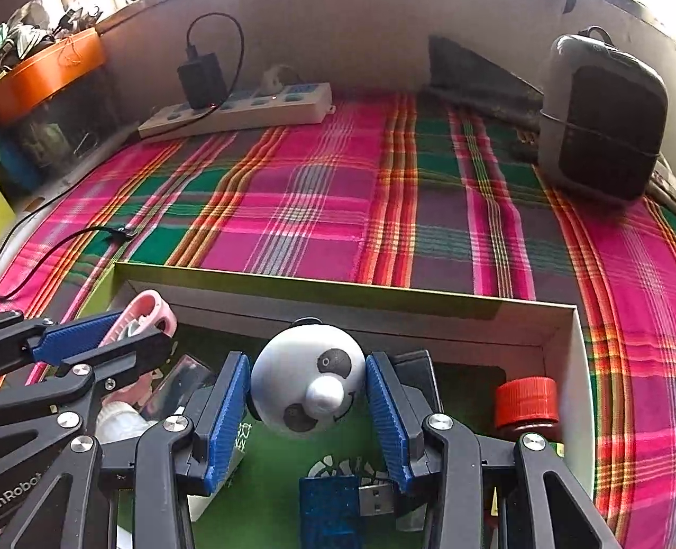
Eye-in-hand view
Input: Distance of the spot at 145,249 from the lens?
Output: 21.2 cm.
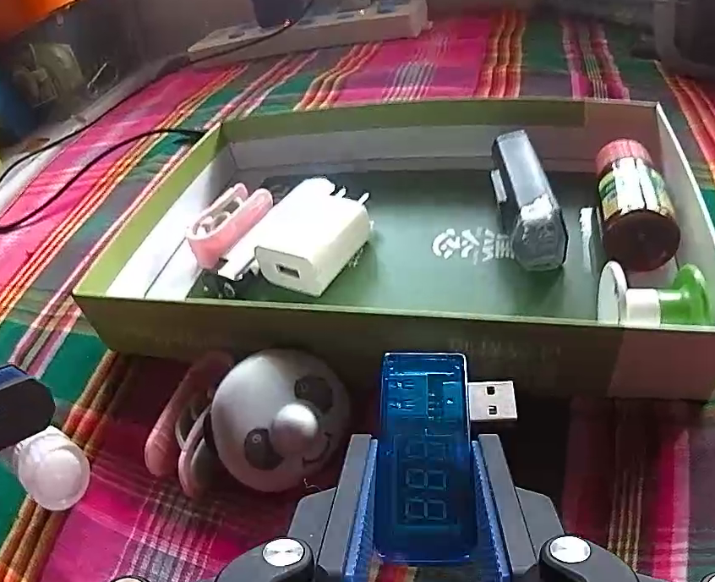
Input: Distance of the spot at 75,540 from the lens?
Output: 15.2 cm.
